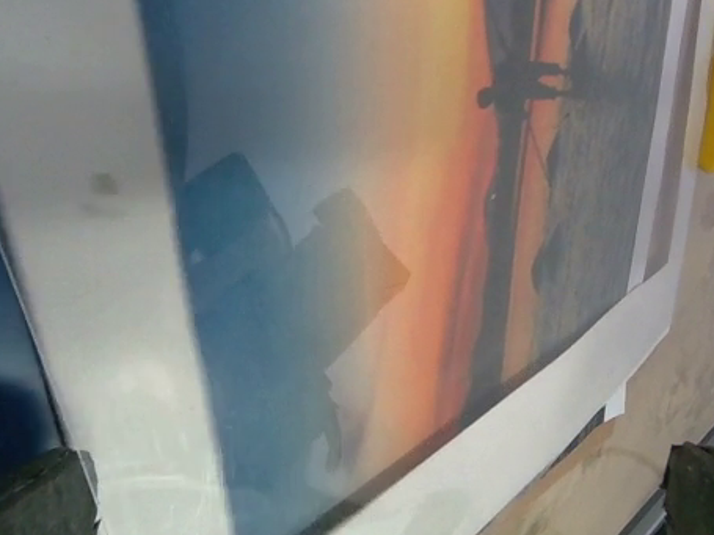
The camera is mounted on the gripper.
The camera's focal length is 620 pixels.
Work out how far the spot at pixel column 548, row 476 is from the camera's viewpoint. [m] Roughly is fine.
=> 0.26 meters.
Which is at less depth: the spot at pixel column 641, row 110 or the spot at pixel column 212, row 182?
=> The spot at pixel column 212, row 182.
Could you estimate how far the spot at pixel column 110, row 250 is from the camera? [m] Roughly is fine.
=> 0.10 meters.
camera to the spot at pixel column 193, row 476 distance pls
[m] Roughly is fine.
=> 0.12 meters.
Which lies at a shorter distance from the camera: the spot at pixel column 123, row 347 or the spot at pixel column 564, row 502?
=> The spot at pixel column 123, row 347.
